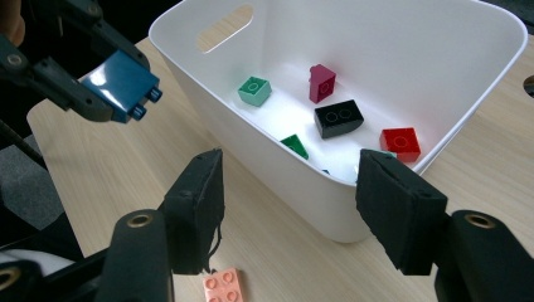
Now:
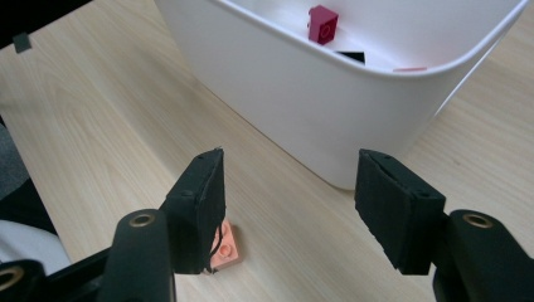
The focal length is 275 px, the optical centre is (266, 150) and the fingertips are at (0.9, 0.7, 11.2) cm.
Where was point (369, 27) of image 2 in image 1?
[365, 85]
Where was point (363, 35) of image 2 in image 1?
[360, 91]
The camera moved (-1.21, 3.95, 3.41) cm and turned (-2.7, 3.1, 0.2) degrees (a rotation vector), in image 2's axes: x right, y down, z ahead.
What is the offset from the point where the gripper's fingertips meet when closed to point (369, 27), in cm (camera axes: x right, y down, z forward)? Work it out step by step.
Match in image 1: (365, 85)
Lens distortion: small
Without the rotation = (365, 85) rotated by (2.7, -3.1, -0.2) degrees = (349, 72)
Shift in y = 72 - 27 = 45 px
Pixels from centre = 72 - 150 = -78 px
Depth = (focal length × move down - pixels from centre × move ahead) / shift = (275 × 3.95 - (-78) × 3.41) / 45 = (1086.25 - (-265.98)) / 45 = 1352.23 / 45 = 30.0 cm
Right of the camera ≈ 11.3 cm
Down from the camera ≈ -13.6 cm
Offset = (right, down, depth) - fingertips = (11.3, -13.6, 30.0) - (0.9, 0.7, 11.2) = (10.4, -14.3, 18.8) cm
Would the fingertips close on that exact spot? no
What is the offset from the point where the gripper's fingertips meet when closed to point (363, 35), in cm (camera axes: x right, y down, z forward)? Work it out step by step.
Match in image 1: (360, 91)
Lens distortion: small
Without the rotation = (360, 91) rotated by (2.7, -3.1, -0.2) degrees = (344, 78)
Shift in y = 78 - 35 = 43 px
Pixels from centre = 78 - 150 = -72 px
Depth = (focal length × move down - pixels from centre × move ahead) / shift = (275 × 3.95 - (-72) × 3.41) / 43 = (1086.25 - (-245.52)) / 43 = 1331.77 / 43 = 31.0 cm
Right of the camera ≈ 11.0 cm
Down from the camera ≈ -13.1 cm
Offset = (right, down, depth) - fingertips = (11.0, -13.1, 31.0) - (0.9, 0.7, 11.2) = (10.1, -13.8, 19.8) cm
Would the fingertips close on that exact spot? no
